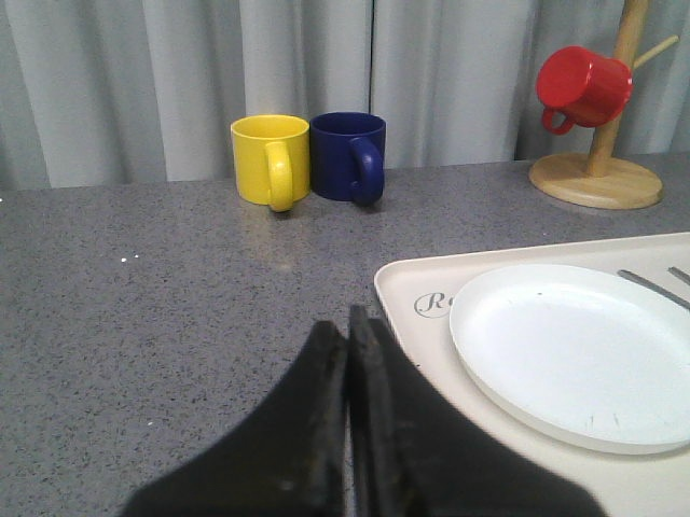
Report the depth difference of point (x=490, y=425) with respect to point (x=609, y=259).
Something like -16.9cm.
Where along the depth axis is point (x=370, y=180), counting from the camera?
Approximately 55.4cm.
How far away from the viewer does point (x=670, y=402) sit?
About 34.2cm from the camera.
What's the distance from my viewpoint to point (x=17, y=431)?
Estimated at 32.5cm.
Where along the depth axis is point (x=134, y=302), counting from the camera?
44.0cm from the camera.
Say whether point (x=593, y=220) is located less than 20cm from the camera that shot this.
no
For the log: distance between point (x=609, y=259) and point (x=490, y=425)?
Roughly 25.1cm in a straight line.
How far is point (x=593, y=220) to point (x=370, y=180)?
approx 24.3cm
